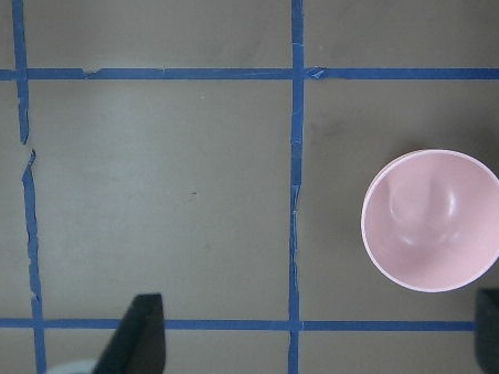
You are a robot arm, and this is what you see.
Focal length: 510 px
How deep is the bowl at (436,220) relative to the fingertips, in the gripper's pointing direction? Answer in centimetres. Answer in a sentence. Looking down the gripper's axis, the fingertips are behind the bowl at (436,220) by 30.3 centimetres.
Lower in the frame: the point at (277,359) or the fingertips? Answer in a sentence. The point at (277,359) is lower in the frame.
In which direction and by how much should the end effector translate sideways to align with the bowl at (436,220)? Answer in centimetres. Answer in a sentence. The left-right offset of the bowl at (436,220) with respect to the end effector is 12.9 centimetres to the right.
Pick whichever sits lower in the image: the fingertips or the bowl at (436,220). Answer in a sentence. In the image, the fingertips appear lower than the bowl at (436,220).
